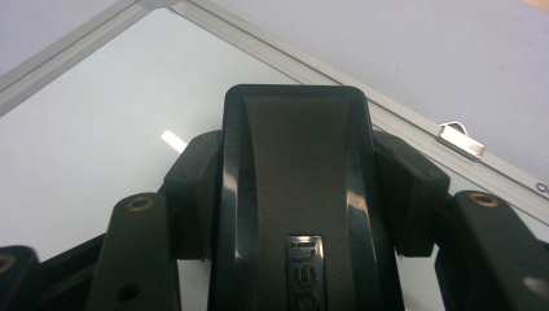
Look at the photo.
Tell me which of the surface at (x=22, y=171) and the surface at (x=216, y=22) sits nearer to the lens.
surface at (x=22, y=171)
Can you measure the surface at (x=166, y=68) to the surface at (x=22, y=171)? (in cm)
7.2
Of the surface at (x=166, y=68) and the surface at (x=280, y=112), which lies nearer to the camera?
surface at (x=280, y=112)
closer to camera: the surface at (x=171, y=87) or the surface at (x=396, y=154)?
surface at (x=396, y=154)
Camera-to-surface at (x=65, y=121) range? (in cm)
12.1
